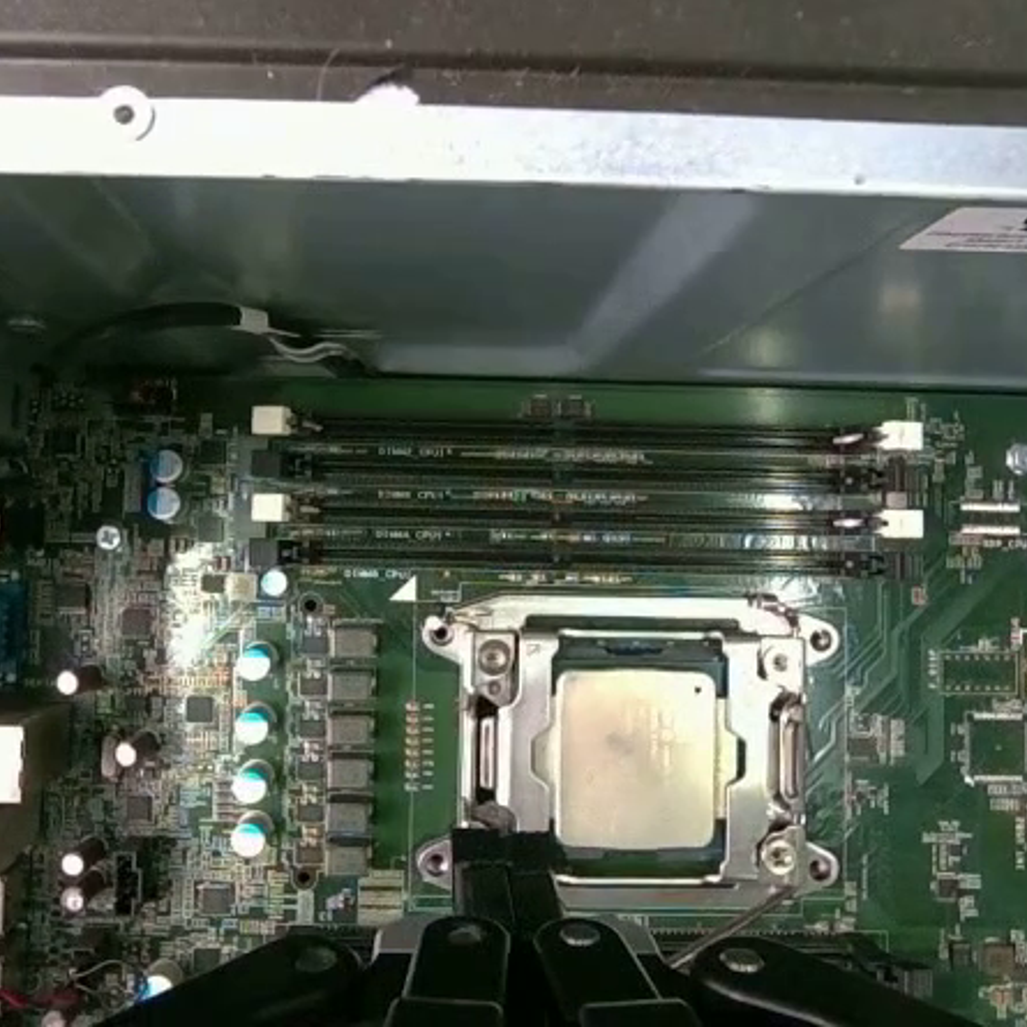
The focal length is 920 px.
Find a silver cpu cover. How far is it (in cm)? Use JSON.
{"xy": [631, 725], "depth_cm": 21.6}
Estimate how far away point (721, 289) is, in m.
0.15
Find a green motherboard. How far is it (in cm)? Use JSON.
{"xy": [245, 552], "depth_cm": 22.5}
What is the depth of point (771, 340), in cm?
18.2
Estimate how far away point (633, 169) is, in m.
0.08
